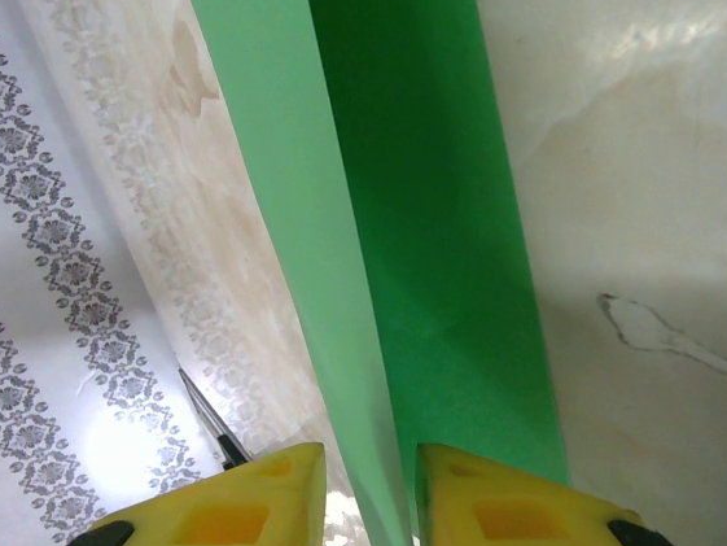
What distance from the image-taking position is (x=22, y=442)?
65.8 cm

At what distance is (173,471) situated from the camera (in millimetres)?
760

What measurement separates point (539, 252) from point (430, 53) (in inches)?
1.25

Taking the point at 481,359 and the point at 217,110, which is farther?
the point at 217,110

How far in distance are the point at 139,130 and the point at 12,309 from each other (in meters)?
0.487

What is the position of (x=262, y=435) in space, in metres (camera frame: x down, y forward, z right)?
(0.112, 0.351, -0.070)

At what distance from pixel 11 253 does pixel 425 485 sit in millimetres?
711

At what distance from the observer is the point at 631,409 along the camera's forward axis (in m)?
0.070

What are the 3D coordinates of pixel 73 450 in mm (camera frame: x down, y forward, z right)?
(241, 688, -394)

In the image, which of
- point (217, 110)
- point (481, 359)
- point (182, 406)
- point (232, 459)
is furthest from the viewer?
point (182, 406)

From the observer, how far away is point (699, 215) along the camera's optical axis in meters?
0.052

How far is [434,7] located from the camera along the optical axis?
67 mm

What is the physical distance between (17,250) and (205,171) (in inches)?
22.26

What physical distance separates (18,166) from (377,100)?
0.700 meters

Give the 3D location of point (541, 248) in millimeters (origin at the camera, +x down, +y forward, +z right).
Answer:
(-3, 72, 25)

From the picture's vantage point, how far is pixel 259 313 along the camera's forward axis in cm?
22.2

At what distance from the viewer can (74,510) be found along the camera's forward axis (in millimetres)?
698

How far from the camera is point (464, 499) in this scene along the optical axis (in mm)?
69

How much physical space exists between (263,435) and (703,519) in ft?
1.036

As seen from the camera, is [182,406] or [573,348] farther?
[182,406]

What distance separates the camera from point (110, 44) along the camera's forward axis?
0.842ft

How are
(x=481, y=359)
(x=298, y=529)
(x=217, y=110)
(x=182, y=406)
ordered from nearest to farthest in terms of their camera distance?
(x=298, y=529) → (x=481, y=359) → (x=217, y=110) → (x=182, y=406)

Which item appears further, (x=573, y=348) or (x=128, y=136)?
(x=128, y=136)
